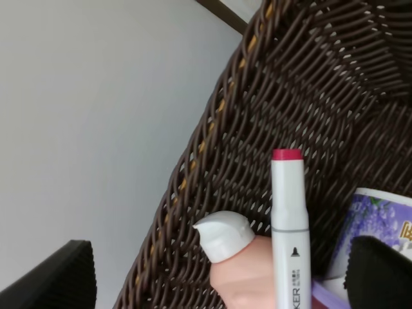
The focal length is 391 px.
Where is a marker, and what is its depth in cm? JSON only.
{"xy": [290, 225], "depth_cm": 19.7}
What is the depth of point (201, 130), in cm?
23.0
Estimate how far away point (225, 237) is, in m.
0.223
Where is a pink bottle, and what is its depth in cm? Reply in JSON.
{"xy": [239, 270], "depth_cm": 21.9}
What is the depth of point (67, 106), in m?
0.269
